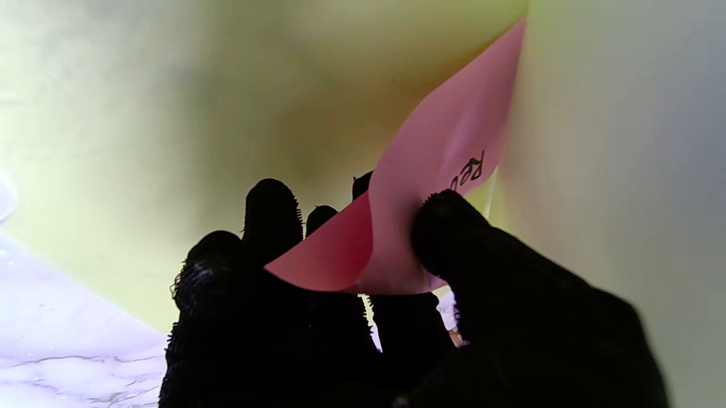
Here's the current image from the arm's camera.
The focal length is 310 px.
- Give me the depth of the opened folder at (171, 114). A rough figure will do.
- 10 centimeters
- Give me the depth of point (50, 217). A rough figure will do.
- 10 centimeters
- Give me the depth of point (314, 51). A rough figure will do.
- 11 centimeters
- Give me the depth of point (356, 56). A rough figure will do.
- 12 centimeters
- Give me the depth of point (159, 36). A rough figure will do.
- 9 centimeters
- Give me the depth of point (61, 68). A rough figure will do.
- 8 centimeters
